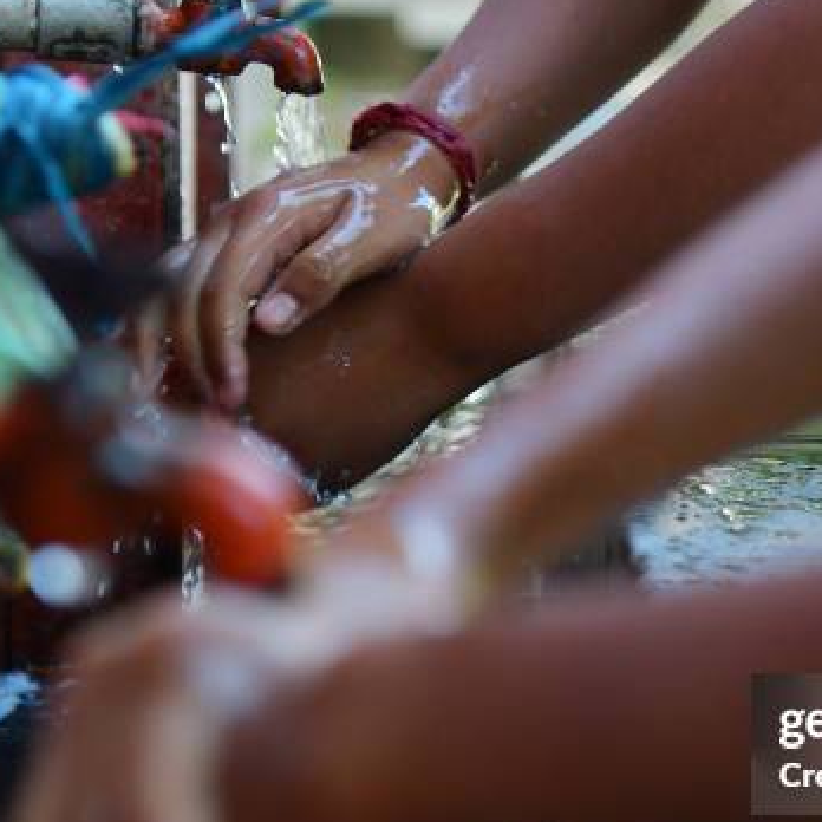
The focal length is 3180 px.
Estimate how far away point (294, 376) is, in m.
1.153
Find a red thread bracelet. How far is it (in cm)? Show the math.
Position in the image: (428, 133)
Endpoints: (364, 109), (478, 178)
Apparent size = sqrt((478 - 364)^2 + (178 - 109)^2) = 133 px
Real size: about 5.0 cm
Depth = focal length * real size / apparent size = 3180 * 5.0 / 133 = 119.5 cm
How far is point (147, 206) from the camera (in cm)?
140.3
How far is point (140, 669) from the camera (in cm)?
64.4
